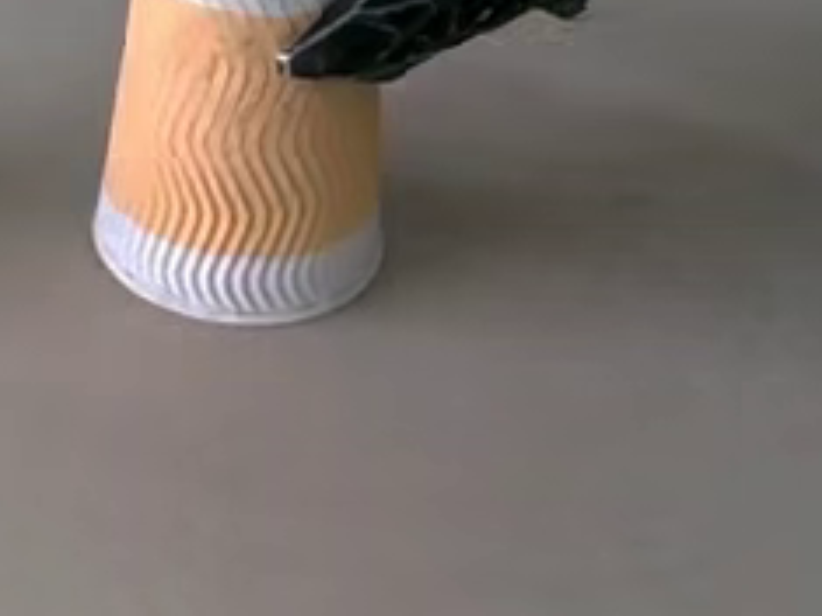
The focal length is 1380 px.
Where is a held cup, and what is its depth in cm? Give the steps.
Pixel: (239, 110)
Edges: (115, 99), (377, 110)
Apparent span = sqrt((377 - 115)^2 + (110 - 99)^2) = 262 px
Physical span: about 6.0 cm
Depth = focal length * physical span / apparent span = 1380 * 6.0 / 262 = 31.6 cm
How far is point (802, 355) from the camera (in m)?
0.335
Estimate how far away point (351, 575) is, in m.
0.277
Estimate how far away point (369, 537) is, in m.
0.285
